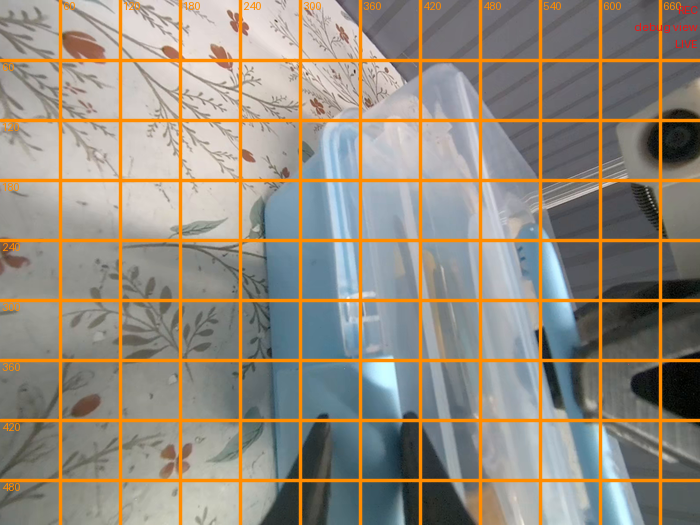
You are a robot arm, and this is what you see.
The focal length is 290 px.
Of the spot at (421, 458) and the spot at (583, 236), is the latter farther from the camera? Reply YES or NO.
YES.
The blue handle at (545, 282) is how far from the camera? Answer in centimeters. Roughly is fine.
9
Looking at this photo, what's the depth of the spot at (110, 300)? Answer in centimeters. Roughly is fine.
12
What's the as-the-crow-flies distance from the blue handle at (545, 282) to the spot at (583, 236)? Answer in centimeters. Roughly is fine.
77
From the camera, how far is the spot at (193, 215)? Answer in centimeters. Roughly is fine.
16
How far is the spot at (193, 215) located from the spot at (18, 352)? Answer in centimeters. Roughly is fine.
8
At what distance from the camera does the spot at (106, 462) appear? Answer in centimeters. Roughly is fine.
11
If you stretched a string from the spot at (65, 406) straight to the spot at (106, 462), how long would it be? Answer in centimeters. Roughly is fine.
2
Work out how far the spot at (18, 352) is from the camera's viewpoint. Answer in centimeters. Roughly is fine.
10
